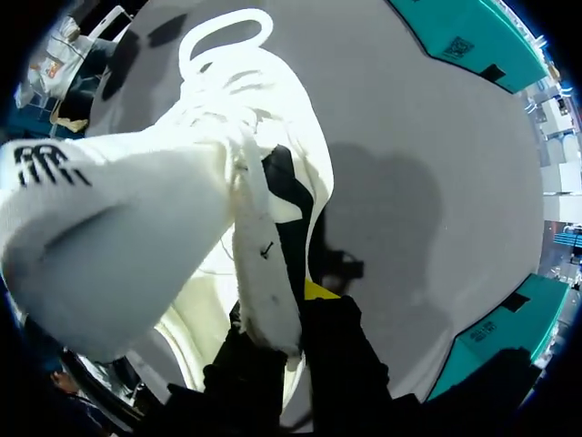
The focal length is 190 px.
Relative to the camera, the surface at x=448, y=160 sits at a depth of 6in.
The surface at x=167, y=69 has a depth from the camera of 7in.
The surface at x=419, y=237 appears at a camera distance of 6in.
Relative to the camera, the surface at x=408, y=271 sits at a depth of 6in.
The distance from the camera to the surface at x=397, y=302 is 6in.
